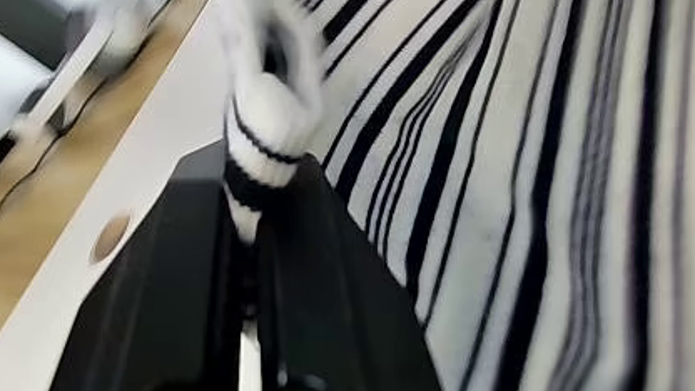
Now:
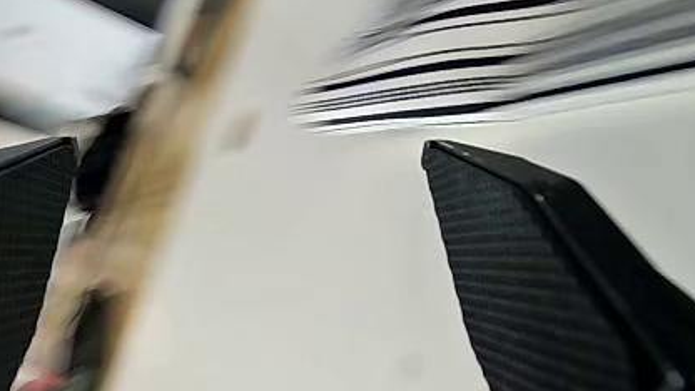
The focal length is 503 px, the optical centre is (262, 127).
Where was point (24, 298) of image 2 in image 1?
on the gripper
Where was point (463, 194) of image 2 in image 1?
on the gripper
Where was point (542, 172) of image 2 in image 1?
on the gripper
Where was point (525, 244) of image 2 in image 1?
on the gripper
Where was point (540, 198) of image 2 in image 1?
on the gripper
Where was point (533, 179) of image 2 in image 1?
on the gripper
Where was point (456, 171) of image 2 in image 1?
on the gripper
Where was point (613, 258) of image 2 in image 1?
on the gripper
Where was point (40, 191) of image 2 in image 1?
on the gripper
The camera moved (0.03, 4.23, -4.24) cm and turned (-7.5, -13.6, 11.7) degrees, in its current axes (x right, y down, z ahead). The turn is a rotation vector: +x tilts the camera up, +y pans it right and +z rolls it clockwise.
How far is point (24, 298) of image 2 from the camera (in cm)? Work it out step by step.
Same point in image 1: it moves with the camera, so can't triangulate
Depth ≈ 7.7 cm
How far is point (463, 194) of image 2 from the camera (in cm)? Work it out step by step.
Same point in image 1: it moves with the camera, so can't triangulate
Depth ≈ 8.5 cm
